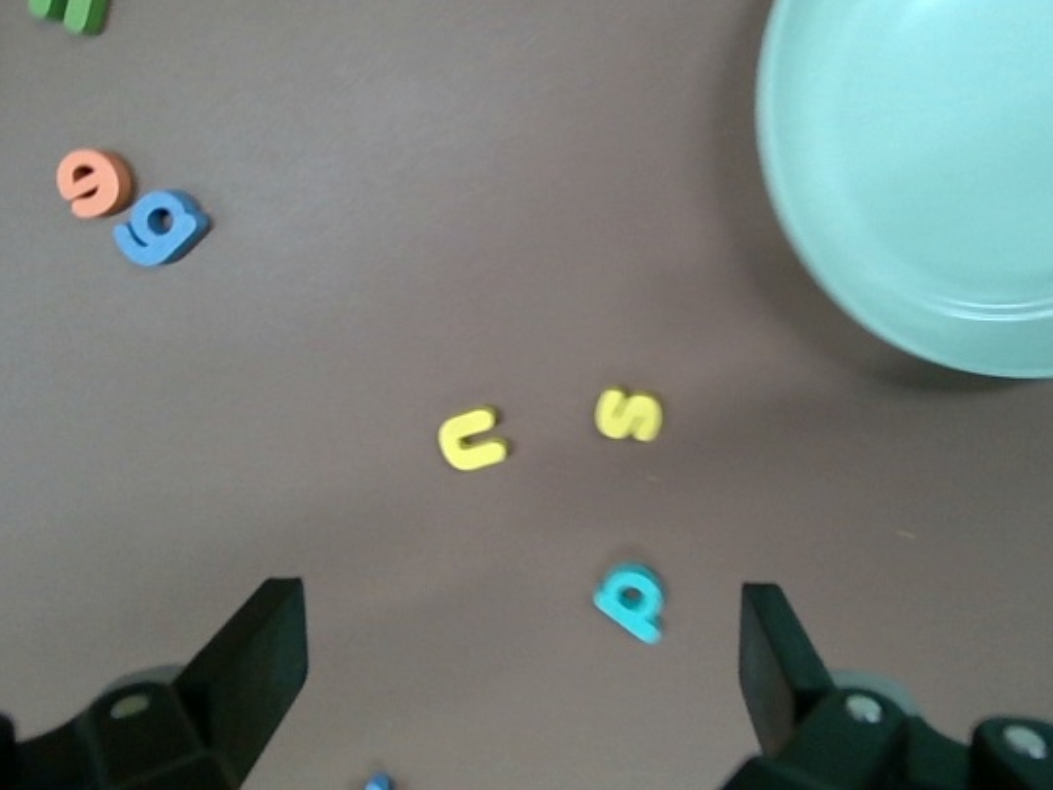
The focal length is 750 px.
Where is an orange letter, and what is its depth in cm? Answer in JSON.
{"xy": [94, 179], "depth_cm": 29.8}
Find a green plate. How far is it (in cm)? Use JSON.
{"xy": [1003, 109], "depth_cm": 27.3}
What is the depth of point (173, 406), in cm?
32.3
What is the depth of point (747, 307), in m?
0.297
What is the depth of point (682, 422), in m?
0.308
